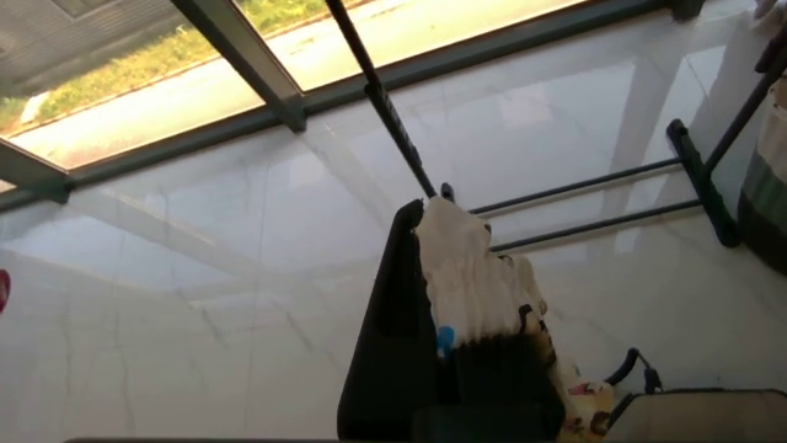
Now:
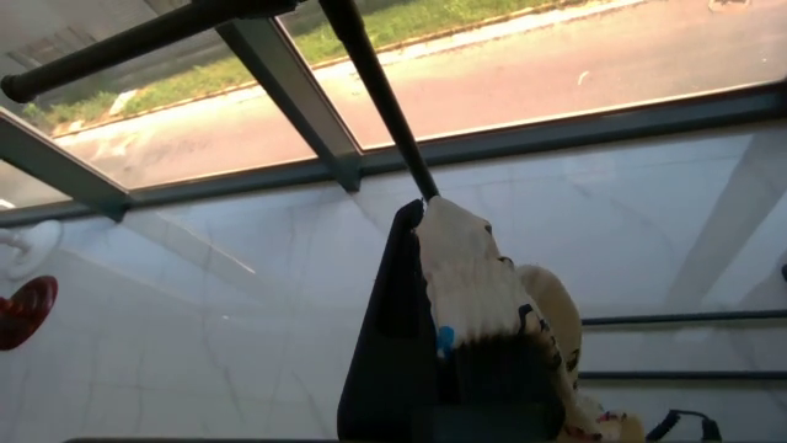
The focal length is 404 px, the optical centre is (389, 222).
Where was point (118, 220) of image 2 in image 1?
[63, 202]
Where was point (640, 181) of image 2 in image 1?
[555, 79]
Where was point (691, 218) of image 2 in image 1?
[601, 102]
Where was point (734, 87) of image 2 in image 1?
out of view
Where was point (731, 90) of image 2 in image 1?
out of view
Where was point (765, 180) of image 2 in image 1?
[654, 60]
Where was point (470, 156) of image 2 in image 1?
[404, 83]
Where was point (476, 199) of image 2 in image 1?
[416, 120]
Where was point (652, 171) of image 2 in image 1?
[564, 69]
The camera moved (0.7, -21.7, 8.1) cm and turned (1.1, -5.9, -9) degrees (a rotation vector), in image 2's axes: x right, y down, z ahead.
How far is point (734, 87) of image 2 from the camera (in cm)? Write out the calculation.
Match in image 1: out of view, so can't triangulate
Depth by eye ~ 108.2 cm
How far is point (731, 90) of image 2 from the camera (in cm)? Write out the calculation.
Match in image 1: out of view, so can't triangulate
Depth by eye ~ 109.0 cm
